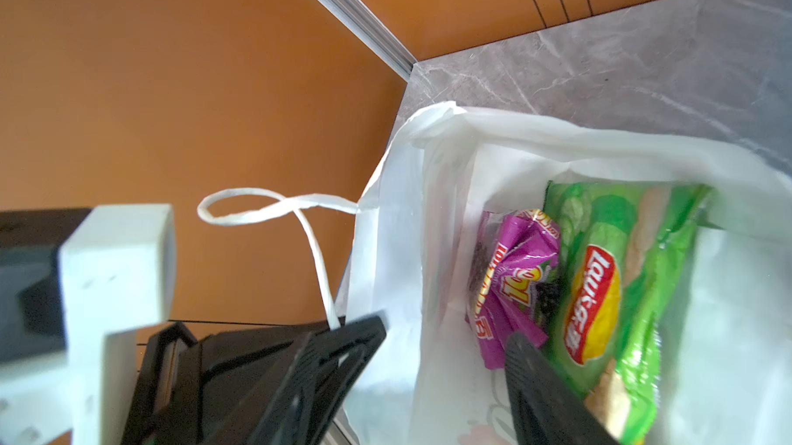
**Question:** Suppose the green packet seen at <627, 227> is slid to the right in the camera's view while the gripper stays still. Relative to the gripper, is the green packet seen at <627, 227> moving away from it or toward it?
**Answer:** away from it

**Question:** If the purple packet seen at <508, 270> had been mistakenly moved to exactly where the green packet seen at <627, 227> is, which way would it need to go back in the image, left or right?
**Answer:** left

